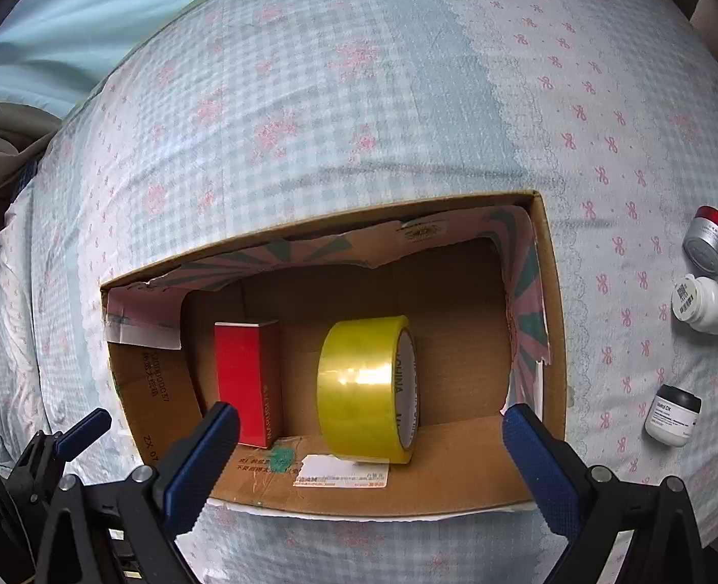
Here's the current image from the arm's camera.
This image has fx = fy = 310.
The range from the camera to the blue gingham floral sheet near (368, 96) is 0.24 m.
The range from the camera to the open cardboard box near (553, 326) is 0.13 m.
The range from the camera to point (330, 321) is 0.25 m.
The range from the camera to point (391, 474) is 0.18 m.
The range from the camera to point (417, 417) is 0.23 m.
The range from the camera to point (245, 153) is 0.27 m.
